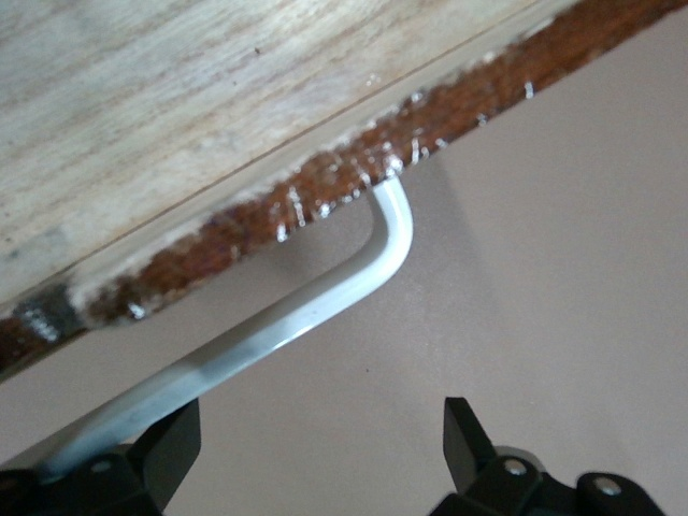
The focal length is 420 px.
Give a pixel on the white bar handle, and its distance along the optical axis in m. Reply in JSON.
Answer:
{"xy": [323, 301], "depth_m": 0.115}

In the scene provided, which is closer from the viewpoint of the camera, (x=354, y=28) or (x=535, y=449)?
(x=354, y=28)

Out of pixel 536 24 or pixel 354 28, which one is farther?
pixel 354 28

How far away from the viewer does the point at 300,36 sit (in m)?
0.118

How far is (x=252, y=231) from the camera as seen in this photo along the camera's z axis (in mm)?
87

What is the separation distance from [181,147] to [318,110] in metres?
0.041

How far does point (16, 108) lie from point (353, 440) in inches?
10.38

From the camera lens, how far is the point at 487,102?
0.087 metres

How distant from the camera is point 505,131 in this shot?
10.38 inches

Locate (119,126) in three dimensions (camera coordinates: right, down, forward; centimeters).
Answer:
(-6.4, -3.8, 11.7)

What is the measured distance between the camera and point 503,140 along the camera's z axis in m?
0.265

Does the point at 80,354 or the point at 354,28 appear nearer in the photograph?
the point at 354,28

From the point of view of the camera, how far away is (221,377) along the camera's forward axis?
11.6 centimetres

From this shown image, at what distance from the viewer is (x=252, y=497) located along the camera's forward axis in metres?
0.288

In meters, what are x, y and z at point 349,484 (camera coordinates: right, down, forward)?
(0.002, 0.162, 0.302)

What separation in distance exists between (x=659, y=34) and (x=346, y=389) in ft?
1.021

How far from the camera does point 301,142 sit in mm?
88

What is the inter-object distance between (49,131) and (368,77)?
0.297 feet
